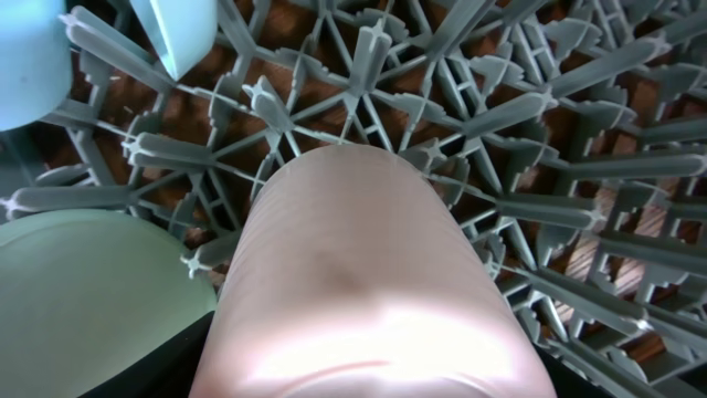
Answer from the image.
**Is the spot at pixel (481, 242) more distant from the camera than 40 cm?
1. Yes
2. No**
2

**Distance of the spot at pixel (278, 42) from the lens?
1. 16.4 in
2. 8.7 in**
2

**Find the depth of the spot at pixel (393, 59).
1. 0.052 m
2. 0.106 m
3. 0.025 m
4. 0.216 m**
4

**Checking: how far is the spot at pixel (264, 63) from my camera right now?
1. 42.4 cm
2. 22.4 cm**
2

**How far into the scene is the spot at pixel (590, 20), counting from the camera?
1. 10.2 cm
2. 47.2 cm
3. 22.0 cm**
3

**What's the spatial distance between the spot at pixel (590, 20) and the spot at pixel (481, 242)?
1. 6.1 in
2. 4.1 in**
1

